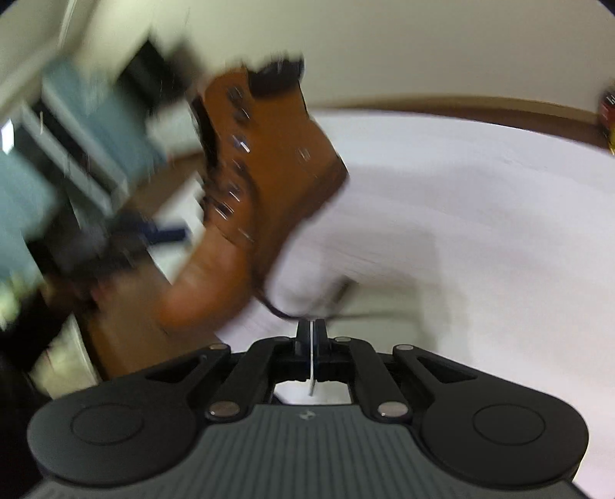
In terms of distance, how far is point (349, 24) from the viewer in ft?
3.98

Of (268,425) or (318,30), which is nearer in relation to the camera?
(268,425)

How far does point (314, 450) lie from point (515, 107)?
5.957 feet

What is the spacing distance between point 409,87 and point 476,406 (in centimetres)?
186.2

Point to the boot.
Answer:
(277, 172)

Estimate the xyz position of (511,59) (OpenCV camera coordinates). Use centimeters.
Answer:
(105.2, -104.4, 90.2)

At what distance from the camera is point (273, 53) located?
5.284 feet

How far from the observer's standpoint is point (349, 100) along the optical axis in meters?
1.74

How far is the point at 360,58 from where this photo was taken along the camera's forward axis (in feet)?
4.60

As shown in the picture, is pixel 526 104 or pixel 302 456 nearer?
pixel 302 456

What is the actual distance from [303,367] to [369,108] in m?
2.00

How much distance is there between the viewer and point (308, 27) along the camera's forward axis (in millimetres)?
1320

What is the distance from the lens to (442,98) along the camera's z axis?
138.4cm

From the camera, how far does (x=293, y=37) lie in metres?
1.43

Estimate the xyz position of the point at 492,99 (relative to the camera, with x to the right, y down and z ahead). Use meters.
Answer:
(1.053, -0.924, 1.181)

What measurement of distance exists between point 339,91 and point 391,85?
38.6cm

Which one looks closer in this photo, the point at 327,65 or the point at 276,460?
the point at 276,460

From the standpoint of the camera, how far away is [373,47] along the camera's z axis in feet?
4.25
